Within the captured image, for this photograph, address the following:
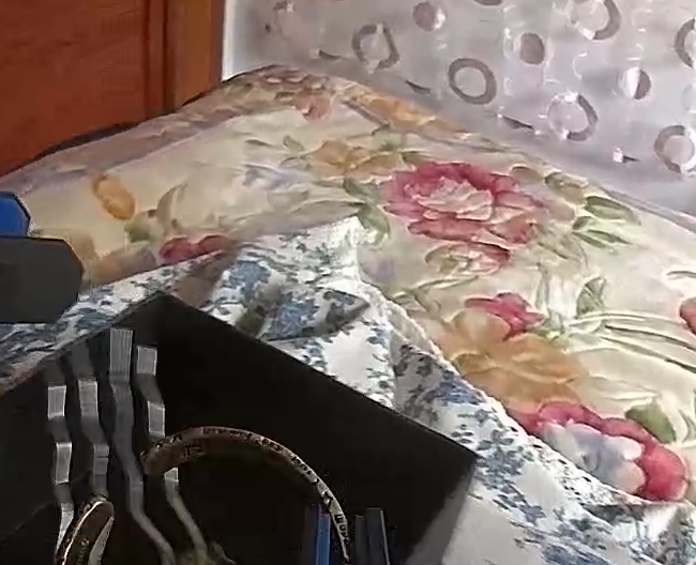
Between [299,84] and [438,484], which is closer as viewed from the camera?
[438,484]

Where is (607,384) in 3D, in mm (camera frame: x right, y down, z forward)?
(306, 114, 728)

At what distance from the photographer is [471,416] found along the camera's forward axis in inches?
22.53

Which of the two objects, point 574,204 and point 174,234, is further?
point 574,204

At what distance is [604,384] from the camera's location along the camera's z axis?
2.386ft

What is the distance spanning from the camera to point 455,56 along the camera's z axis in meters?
1.953

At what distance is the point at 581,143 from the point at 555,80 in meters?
0.209

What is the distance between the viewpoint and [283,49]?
220.9 cm

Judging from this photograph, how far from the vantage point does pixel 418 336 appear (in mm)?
702

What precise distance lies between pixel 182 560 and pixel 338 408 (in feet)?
0.225

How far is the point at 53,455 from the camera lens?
0.201 m

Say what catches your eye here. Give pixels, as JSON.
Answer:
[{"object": "black jewelry box", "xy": [175, 482]}, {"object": "silver bangle", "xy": [238, 449]}]

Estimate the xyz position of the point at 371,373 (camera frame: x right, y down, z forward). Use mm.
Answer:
(21, 83, 597)

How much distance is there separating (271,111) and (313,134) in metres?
0.097

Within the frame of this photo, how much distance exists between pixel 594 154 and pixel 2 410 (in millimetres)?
1962

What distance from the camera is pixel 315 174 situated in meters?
1.112

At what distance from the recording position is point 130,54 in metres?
1.204

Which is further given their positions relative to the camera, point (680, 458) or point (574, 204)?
point (574, 204)
